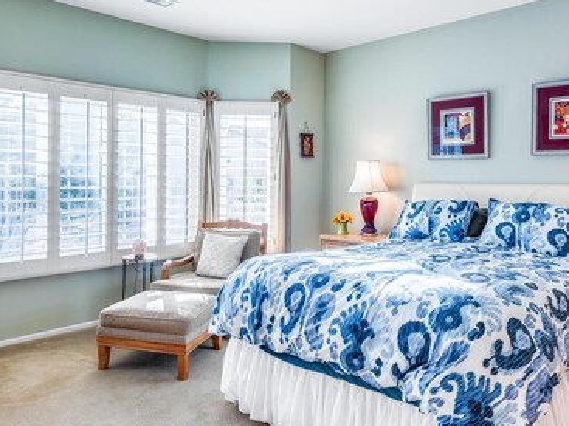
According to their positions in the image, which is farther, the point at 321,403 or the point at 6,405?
the point at 6,405

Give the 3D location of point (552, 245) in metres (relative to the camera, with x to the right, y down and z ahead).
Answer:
(1.80, 0.22, 3.10)

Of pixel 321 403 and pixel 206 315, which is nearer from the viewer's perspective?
pixel 321 403

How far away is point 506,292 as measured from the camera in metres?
2.05

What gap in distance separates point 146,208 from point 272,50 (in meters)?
2.13

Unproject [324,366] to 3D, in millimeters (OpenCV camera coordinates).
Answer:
(203, 737, 2369)

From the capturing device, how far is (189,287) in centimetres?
401

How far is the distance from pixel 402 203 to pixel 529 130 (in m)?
1.44

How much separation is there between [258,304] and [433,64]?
309cm

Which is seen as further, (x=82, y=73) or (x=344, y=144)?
(x=344, y=144)

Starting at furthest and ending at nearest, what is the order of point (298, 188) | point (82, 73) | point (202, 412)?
point (298, 188), point (82, 73), point (202, 412)

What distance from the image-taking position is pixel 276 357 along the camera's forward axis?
268 centimetres

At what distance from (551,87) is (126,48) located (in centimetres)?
381

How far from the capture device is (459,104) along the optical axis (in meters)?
4.28

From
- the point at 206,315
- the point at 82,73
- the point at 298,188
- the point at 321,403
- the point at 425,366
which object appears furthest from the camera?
the point at 298,188

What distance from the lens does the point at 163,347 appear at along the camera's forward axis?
3430 mm

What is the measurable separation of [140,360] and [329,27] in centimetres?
338

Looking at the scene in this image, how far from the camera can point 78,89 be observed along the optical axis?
424 centimetres

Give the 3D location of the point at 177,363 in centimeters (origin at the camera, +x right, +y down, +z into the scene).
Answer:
(-75, 107, 359)

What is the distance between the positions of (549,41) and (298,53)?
2557mm

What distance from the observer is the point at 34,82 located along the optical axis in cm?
403

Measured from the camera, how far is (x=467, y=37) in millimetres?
4201

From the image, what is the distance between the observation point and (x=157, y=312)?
3454 mm
